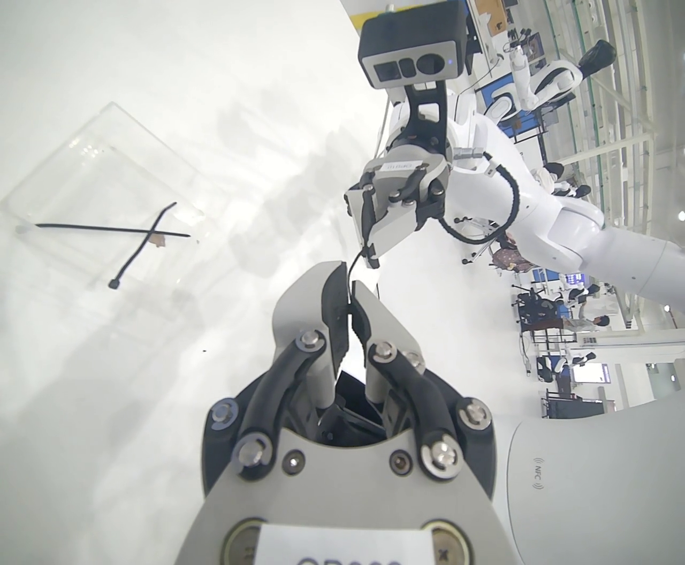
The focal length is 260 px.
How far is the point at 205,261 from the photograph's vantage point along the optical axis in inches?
8.72

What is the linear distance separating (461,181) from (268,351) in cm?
29.2

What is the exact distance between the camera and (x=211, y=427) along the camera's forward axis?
2.65 inches

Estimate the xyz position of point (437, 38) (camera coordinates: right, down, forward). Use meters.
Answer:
(0.053, -0.147, 0.145)

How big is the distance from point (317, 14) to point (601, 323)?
229.79 inches

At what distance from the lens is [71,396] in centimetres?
14.6

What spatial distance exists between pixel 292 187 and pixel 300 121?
10.2 centimetres

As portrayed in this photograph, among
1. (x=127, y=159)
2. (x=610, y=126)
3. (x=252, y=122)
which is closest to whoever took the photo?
(x=127, y=159)

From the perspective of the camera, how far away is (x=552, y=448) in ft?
1.061

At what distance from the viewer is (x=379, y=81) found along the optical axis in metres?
0.184

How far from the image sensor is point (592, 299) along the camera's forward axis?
4204 mm

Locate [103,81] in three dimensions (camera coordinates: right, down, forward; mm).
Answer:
(-188, -153, 176)

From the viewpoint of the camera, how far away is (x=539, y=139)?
4202 millimetres

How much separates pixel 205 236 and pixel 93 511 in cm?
20.6

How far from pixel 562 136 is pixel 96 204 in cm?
629.9

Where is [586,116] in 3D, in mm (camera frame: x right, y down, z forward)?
(4131, -2888, 4068)

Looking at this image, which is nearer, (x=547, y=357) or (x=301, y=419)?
(x=301, y=419)

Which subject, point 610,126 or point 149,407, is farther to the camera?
point 610,126

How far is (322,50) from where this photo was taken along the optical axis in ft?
1.290

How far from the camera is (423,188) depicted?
19.8 centimetres

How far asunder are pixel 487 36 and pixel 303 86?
6.300 ft

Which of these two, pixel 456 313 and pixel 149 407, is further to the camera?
pixel 456 313

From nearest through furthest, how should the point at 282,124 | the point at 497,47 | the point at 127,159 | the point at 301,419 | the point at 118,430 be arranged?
the point at 301,419
the point at 118,430
the point at 127,159
the point at 282,124
the point at 497,47
